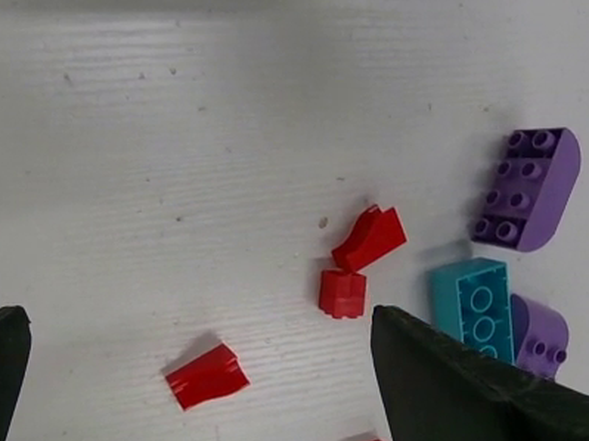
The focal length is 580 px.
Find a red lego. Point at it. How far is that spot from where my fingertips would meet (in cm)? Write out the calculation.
Where the fingertips would meet: pixel (195, 318), depth ≈ 14.9 cm
Red lego: pixel (211, 376), depth ≈ 26.2 cm
Ahead = object depth − fingertip depth = 26.2 − 14.9 = 11.3 cm
Right of the fingertips ≈ 0.3 cm
Down from the fingertips ≈ 3.8 cm
Total distance = √(ahead² + right² + down²) = √(11.3² + 0.3² + 3.8²) = 11.9 cm
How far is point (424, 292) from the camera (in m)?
0.30
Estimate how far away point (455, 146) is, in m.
0.29
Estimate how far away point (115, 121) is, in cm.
24.1
